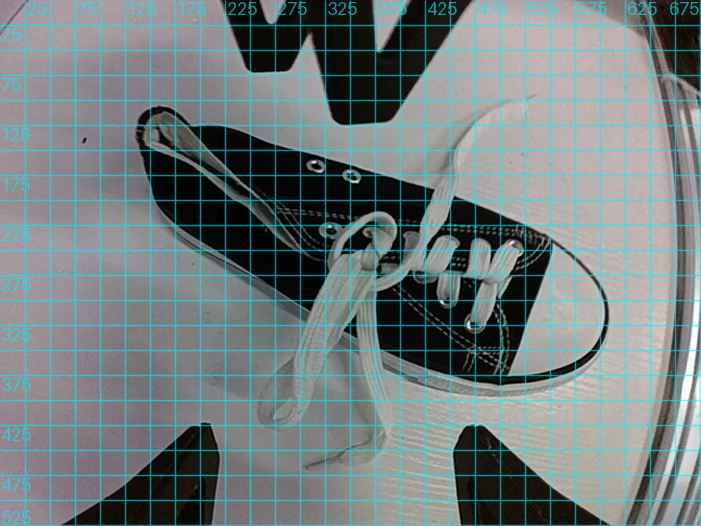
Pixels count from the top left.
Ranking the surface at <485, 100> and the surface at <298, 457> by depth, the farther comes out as the surface at <485, 100>.
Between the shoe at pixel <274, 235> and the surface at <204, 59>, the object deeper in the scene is the surface at <204, 59>.
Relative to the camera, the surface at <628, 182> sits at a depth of 21.2cm.
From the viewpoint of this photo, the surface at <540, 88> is 22.8cm away.
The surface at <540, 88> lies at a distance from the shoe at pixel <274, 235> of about 22.2cm.
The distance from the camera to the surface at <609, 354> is 18.4cm.
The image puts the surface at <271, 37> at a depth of 10.0cm.
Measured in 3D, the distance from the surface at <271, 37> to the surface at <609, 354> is 24.2cm.
